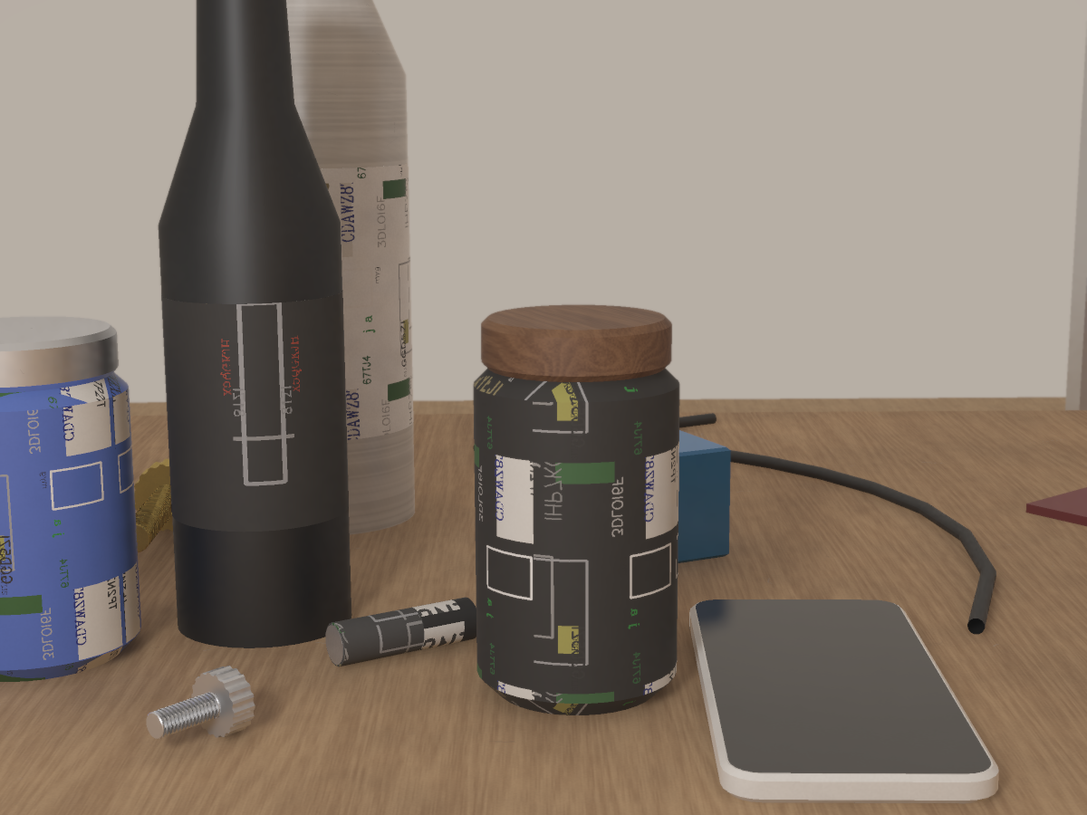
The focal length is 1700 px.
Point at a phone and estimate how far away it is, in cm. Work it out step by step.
Position in the image: (832, 705)
Edges: (704, 701), (958, 701)
Span in the image = 958 - 704 = 254 px
True span ≈ 7.3 cm
Distance from the camera = focal length × true span / span in the image = 1700 × 7.3 / 254 = 48.9 cm
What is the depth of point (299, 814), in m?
0.438
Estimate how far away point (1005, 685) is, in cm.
52.7
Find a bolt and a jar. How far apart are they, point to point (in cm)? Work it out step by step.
Bolt: at (208, 706), depth ≈ 48.3 cm
Jar: at (576, 507), depth ≈ 48.6 cm
Offset across the image ≈ 11.9 cm
Depth offset = 48.6 - 48.3 = 0.3 cm
Straight-line distance = √(offset across the image² + depth offset²) = √(11.9² + 0.3²) = 11.9 cm
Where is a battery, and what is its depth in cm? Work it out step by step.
Position in the image: (400, 631)
Edges: (398, 610), (406, 652)
Span in the image = √((406 - 398)² + (652 - 610)²) = 43 px
True span ≈ 1.4 cm
Distance from the camera = focal length × true span / span in the image = 1700 × 1.4 / 43 = 55.3 cm
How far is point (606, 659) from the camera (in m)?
0.496
